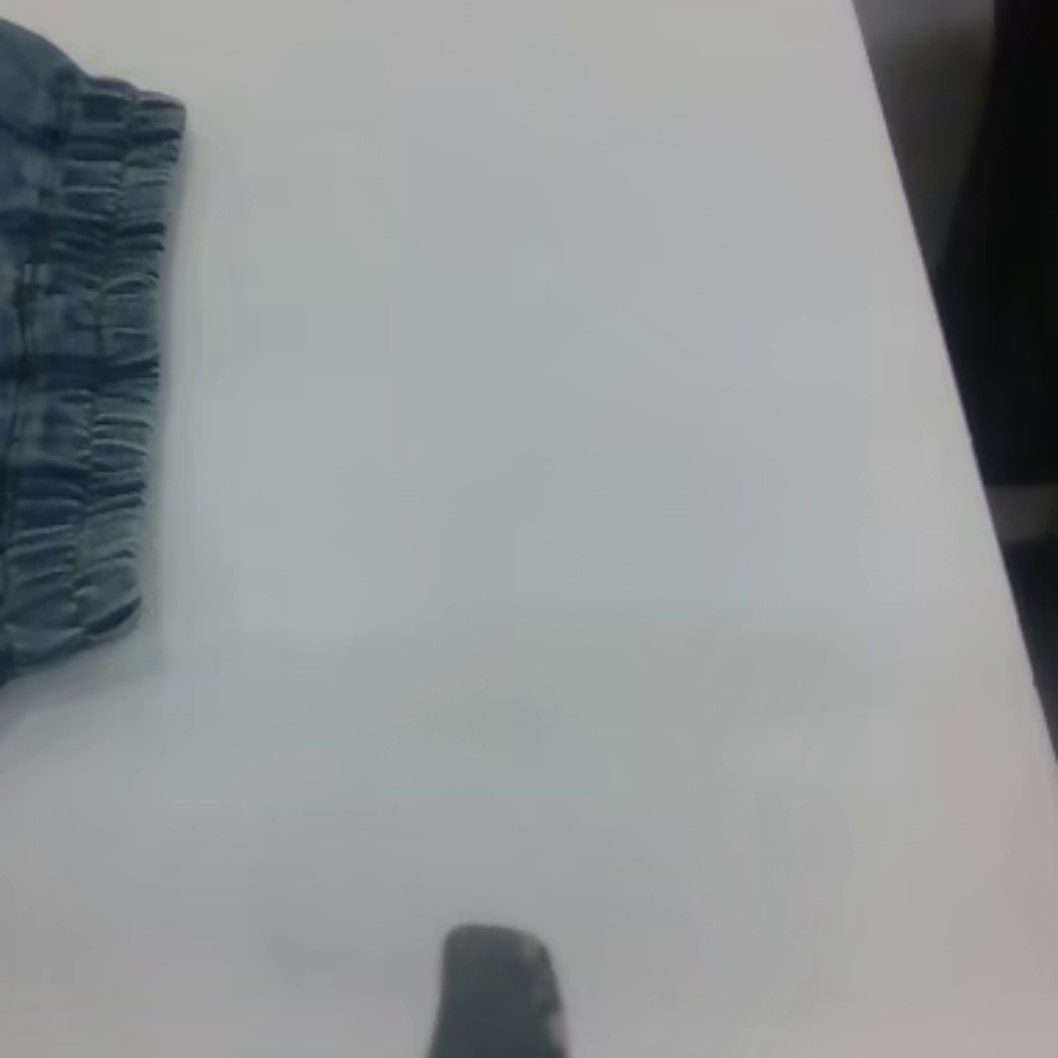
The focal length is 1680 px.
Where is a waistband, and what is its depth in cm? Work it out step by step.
Position in the image: (87, 384)
Opposite edges: (21, 373), (156, 386)
Size in pixels = √((156 - 21)² + (386 - 373)²) = 136 px
Physical size ≈ 4.1 cm
Distance from the camera = focal length × physical size / size in pixels = 1680 × 4.1 / 136 = 50.6 cm
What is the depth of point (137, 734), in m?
0.46
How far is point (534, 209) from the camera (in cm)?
55.4
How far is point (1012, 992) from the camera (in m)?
0.41
